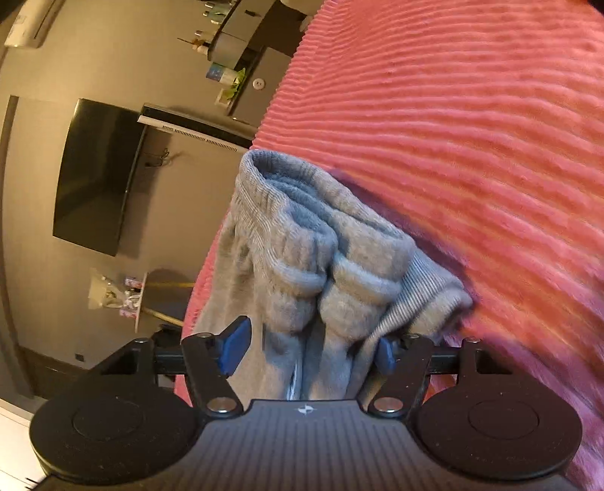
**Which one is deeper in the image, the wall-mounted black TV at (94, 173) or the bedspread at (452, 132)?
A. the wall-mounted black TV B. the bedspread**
A.

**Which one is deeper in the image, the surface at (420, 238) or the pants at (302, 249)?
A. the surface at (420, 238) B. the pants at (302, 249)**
A.

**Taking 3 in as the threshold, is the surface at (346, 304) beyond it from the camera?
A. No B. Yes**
B.

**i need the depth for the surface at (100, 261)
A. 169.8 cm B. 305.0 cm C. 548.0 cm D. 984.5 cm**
A.

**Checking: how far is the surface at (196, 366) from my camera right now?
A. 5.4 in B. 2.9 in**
B.

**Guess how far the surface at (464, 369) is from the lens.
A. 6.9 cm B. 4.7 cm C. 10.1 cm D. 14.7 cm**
A.

